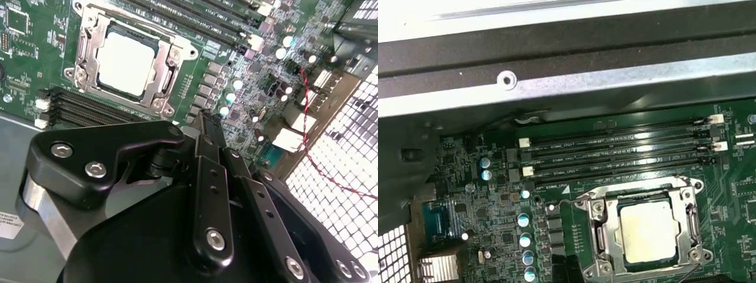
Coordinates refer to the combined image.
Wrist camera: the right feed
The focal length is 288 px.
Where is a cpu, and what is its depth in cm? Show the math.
Location: (649, 234)
Endpoints: (643, 202), (653, 260)
Apparent span = √((653 − 643)² + (260 − 202)²) = 59 px
True span ≈ 4.4 cm
Depth = focal length × true span ÷ apparent span = 288 × 4.4 ÷ 59 = 21.5 cm
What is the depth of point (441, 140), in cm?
22.0
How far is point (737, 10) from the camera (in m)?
0.073
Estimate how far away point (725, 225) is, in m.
0.224
